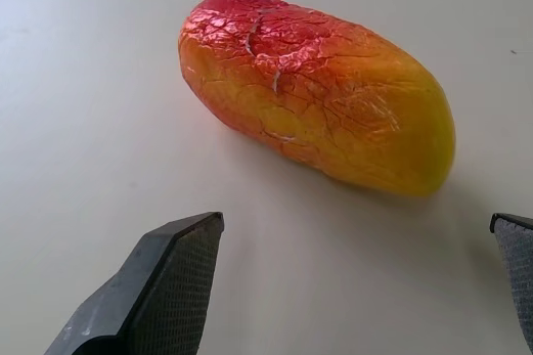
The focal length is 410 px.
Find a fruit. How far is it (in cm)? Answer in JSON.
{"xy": [302, 79], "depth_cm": 11.7}
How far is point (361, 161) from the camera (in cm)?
11.6
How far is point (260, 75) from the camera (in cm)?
12.4
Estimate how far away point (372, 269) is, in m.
0.122
